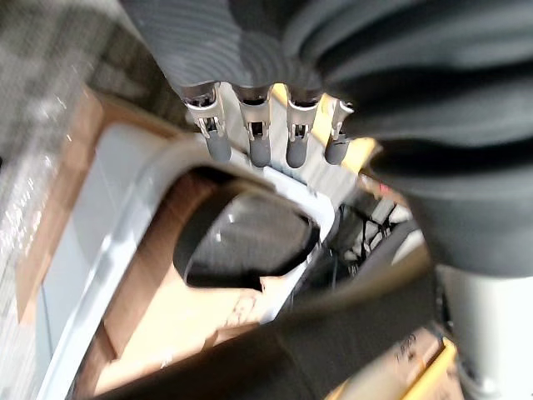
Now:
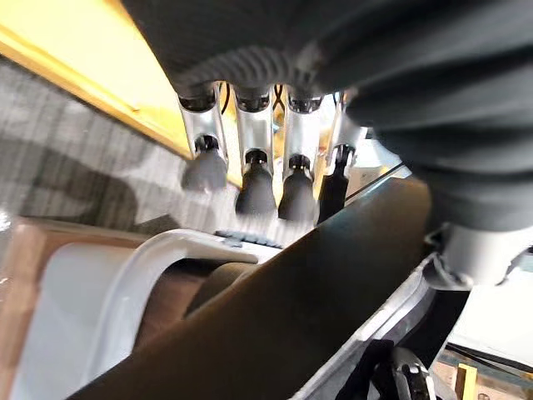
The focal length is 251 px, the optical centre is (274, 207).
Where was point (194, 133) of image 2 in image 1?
moved
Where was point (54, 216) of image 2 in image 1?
[116, 92]
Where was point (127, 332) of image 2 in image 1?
[146, 206]
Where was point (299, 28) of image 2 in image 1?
on the gripper
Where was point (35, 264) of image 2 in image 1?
[93, 132]
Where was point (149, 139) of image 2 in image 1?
hidden
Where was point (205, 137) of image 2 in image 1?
moved
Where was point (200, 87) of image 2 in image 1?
on the gripper
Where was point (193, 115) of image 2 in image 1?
moved
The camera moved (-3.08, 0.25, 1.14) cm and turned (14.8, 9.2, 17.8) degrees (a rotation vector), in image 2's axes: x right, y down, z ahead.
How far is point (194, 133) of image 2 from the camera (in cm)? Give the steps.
Same point in image 1: it moved, so can't triangulate
Depth by eye ≈ 12.7 cm
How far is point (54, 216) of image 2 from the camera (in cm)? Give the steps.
Same point in image 1: (116, 92)
Lens distortion: small
Without the rotation = (116, 92) rotated by (-14.8, -9.2, -17.8) degrees = (45, 215)
Disparity in x = 45 − 54 = -9 px, too small to triangulate
Depth by eye ≈ 51.3 cm
